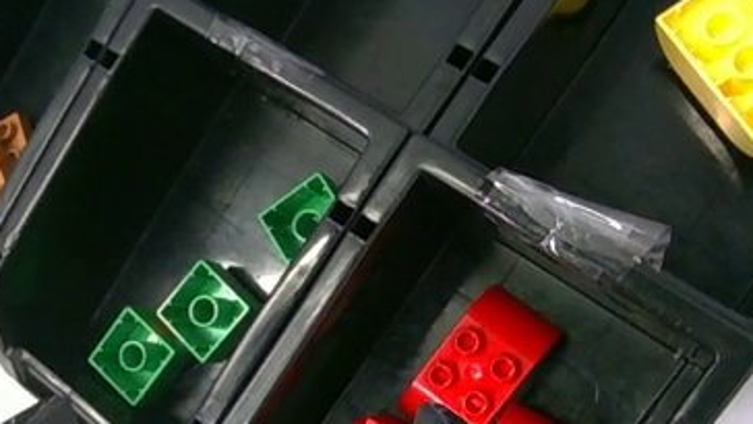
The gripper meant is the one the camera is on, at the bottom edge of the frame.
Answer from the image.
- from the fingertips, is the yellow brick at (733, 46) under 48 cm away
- Yes.
